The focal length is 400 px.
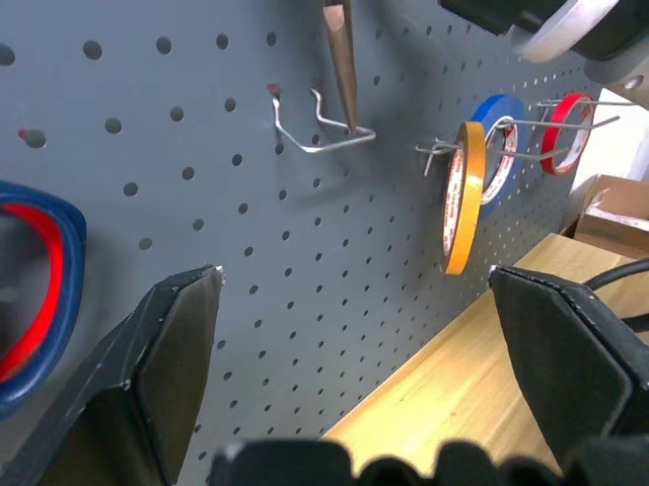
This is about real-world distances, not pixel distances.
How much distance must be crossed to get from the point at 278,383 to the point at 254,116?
0.184 meters

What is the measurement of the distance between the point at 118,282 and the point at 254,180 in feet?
0.258

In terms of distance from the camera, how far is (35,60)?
125mm

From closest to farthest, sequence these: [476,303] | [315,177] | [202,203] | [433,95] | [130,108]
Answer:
[130,108] → [202,203] → [315,177] → [433,95] → [476,303]

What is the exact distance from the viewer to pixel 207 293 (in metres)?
0.096

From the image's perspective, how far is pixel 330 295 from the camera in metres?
0.285

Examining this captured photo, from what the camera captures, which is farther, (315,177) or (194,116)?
(315,177)

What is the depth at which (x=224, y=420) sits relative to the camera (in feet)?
0.839

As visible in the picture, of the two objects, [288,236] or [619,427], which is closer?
[619,427]

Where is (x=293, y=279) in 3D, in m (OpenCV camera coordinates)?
(-0.019, 0.022, 0.252)

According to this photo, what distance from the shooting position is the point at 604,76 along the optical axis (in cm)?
15.7

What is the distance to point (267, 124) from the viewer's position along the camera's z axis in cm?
19.5

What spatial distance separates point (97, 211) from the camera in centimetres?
15.3

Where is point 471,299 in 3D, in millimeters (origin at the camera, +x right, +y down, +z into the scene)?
(172, 63, 468)

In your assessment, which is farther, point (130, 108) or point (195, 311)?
point (130, 108)

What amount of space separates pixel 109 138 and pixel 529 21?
157mm

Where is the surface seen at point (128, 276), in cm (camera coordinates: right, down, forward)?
(-8.4, 1.3, 17.2)

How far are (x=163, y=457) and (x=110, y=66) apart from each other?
132mm

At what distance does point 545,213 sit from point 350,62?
0.485 meters

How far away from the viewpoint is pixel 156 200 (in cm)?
17.0

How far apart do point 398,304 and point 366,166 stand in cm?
14.9

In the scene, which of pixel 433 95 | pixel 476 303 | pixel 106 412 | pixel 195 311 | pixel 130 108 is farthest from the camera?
pixel 476 303

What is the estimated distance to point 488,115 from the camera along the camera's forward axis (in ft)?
1.057
